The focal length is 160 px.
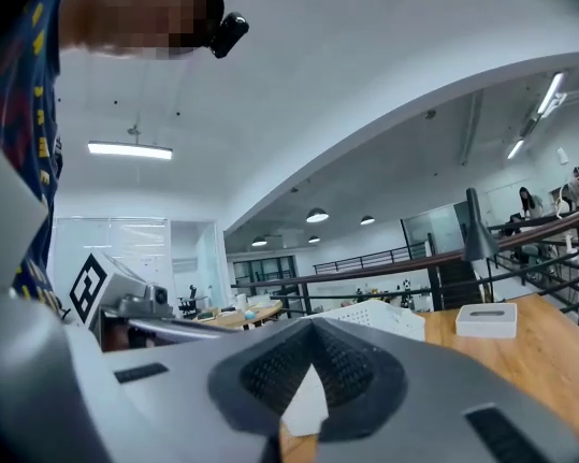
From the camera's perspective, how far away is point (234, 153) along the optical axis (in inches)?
124.23

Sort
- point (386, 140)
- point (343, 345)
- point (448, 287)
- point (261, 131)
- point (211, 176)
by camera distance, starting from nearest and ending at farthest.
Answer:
point (343, 345) → point (448, 287) → point (261, 131) → point (386, 140) → point (211, 176)

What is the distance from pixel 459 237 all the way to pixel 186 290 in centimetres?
907.7

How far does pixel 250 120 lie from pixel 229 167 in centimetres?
121.0

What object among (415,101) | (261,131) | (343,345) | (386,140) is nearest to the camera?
(343,345)

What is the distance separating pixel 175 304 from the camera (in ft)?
8.00

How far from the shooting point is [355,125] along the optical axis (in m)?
1.23

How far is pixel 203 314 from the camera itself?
142.0 centimetres

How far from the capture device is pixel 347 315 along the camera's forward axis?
45.8cm

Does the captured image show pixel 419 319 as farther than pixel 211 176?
No

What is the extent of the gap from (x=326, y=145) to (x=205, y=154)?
271.2 centimetres

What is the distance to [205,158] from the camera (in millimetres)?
3149

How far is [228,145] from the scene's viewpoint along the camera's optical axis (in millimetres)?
2942

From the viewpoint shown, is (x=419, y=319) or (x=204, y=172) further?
(x=204, y=172)

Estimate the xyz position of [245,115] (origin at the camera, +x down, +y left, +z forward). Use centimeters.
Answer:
(-188.6, 76.3, 232.9)

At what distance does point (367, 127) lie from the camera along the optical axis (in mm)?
1157

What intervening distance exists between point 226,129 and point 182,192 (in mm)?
1524

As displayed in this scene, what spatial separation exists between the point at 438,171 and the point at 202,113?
629.4cm

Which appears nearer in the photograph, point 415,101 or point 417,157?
point 415,101

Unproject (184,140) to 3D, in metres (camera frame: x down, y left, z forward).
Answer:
(-1.689, 1.997, 2.590)

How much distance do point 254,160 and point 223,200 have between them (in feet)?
4.46

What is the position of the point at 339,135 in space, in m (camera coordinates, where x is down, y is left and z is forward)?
(-0.911, -0.453, 1.353)

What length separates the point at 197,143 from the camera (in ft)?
8.94
